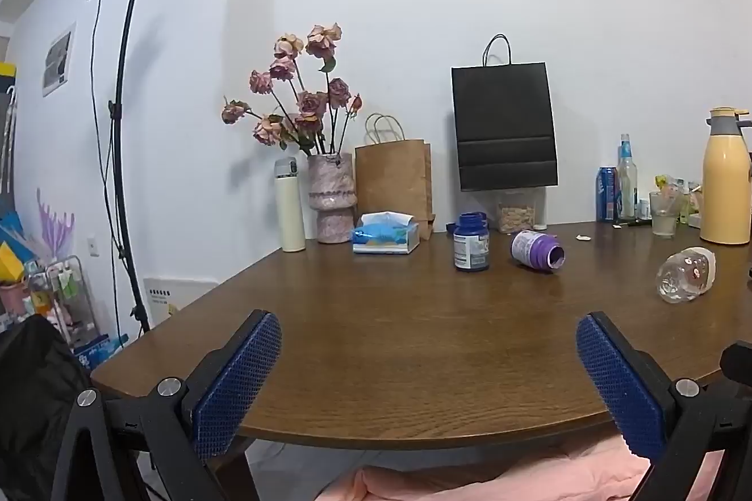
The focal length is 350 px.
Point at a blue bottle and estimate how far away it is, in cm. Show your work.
Location: (470, 241)
Edges: (453, 242), (489, 241)
Apparent size = √((489 - 453)² + (242 - 241)²) = 36 px
True size ≈ 6.6 cm
Distance from the camera = focal length · true size / apparent size = 350 · 6.6 / 36 = 64.2 cm
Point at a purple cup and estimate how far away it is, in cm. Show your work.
Location: (536, 250)
Edges: (532, 269), (543, 232)
Apparent size = √((543 - 532)² + (269 - 232)²) = 39 px
True size ≈ 6.6 cm
Distance from the camera = focal length · true size / apparent size = 350 · 6.6 / 39 = 59.2 cm
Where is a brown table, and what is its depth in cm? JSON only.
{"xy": [430, 338], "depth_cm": 38.9}
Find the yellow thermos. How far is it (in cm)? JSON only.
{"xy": [727, 179], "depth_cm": 58.5}
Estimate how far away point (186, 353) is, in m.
0.328
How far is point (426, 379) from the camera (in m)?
0.303
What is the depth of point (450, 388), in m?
0.287
